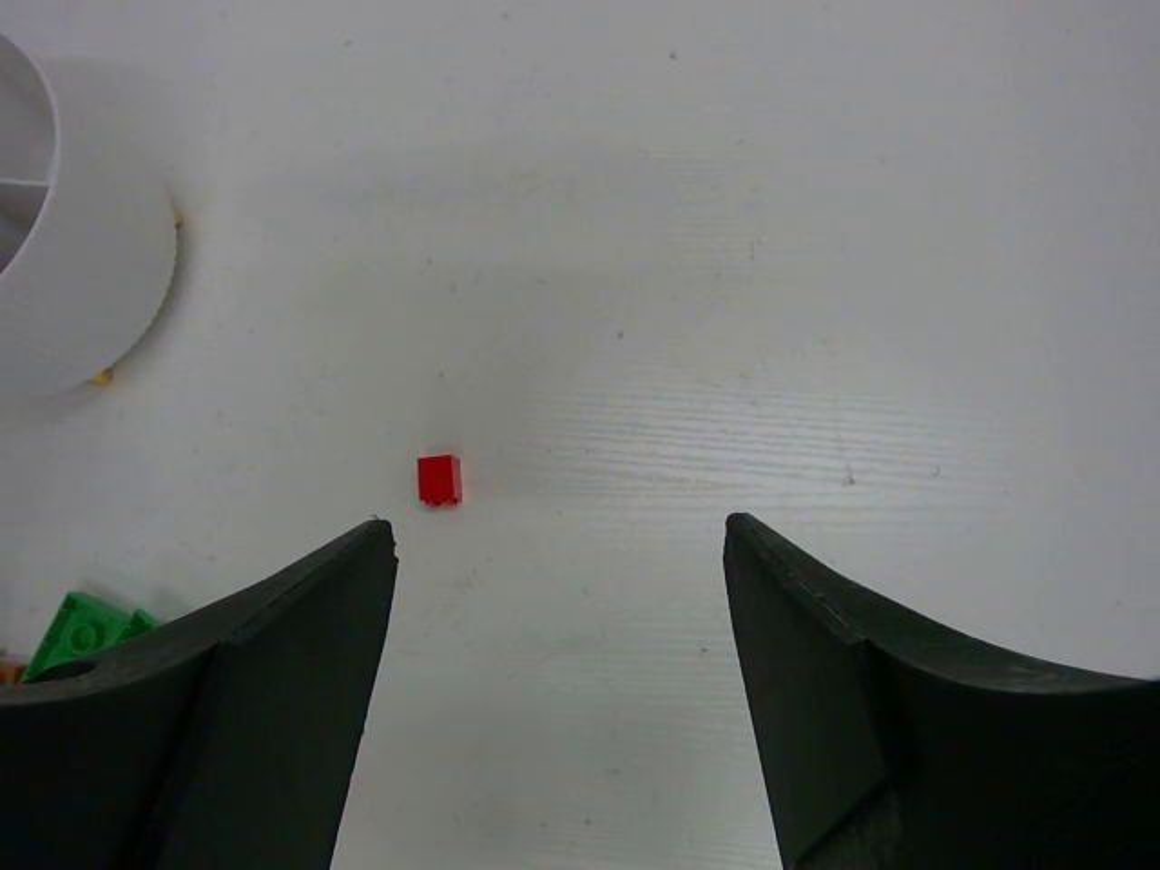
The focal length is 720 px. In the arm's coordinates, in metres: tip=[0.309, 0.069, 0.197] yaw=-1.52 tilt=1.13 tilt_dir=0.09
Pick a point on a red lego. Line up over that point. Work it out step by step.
Red lego: pixel (441, 488)
Where the gripper would land: (603, 584)
Offset right in the image ≈ -0.069 m
Offset up in the image ≈ 0.042 m
Image right, in the arm's axes = (cos(yaw), sin(yaw)) = (cos(-1.52), sin(-1.52)) = (0.051, -0.999)
Image up, in the arm's axes = (-sin(yaw), cos(yaw)) = (0.999, 0.051)
Move = offset right * image right + offset up * image up = -0.069 * (0.051, -0.999) + 0.042 * (0.999, 0.051) = (0.038, 0.071) m
Goal = tip + move = (0.309, 0.069) + (0.038, 0.071) = (0.347, 0.140) m
Distance to move = sqrt(0.038^2 + 0.071^2) = 0.081 m
Lined up already (within 0.02 m)? 0.081 >= 0.02, so no
